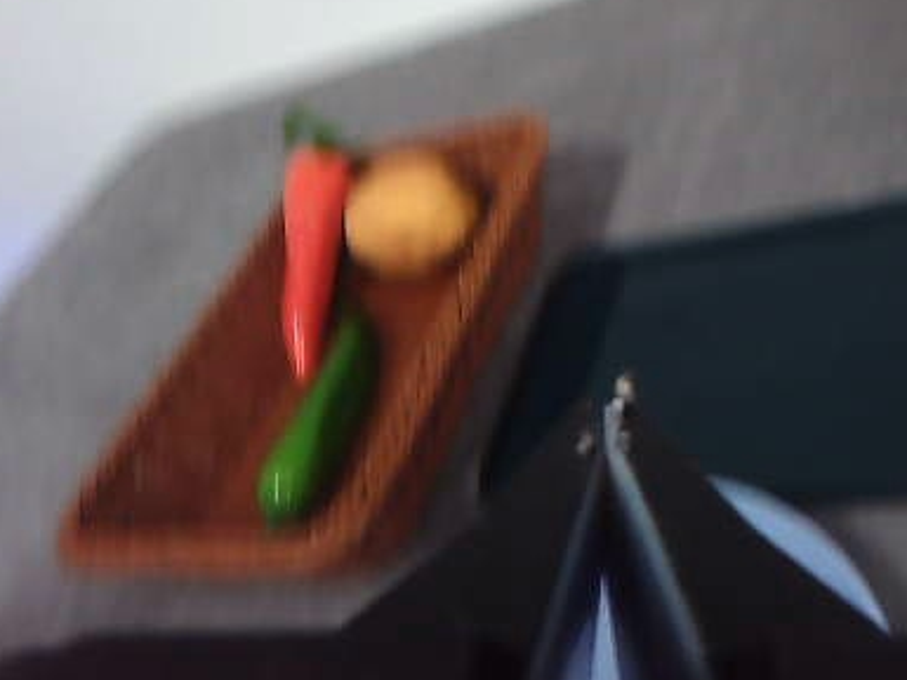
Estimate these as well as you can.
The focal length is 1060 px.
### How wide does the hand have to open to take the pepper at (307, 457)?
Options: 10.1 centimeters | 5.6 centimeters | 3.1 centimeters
3.1 centimeters

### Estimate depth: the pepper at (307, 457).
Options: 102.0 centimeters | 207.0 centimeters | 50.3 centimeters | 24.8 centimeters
50.3 centimeters

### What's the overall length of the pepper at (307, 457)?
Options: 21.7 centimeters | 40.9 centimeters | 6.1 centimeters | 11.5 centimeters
11.5 centimeters

